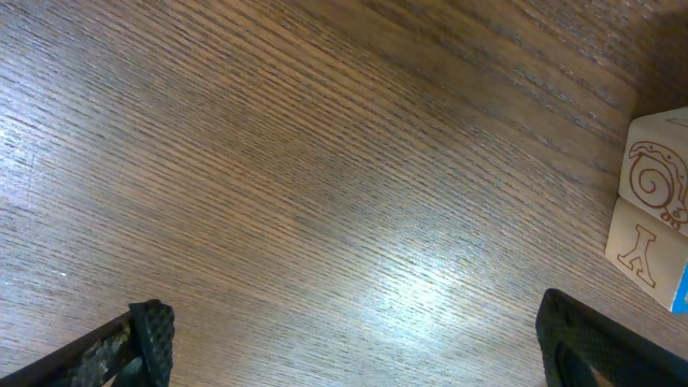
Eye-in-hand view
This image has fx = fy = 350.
For this image, determine the depth of the spot at (271, 318). I need it in centimetres. Roughly is fine.
Roughly 15 centimeters from the viewpoint.

How far into the scene is the spot at (431, 101), counting from the camera? I need it in centimetres. Roughly is fine.
Close to 11 centimeters.

Estimate depth: the spot at (297, 224). I need it in centimetres. Roughly is fine.
That's 13 centimeters.

Please report the distance between the lens and the spot at (46, 23). I need it in centimetres. Roughly is fine.
It's roughly 10 centimeters from the lens.

Quick one: depth of the spot at (91, 372)? I need it in centimetres. Roughly is fine.
6 centimeters or so.

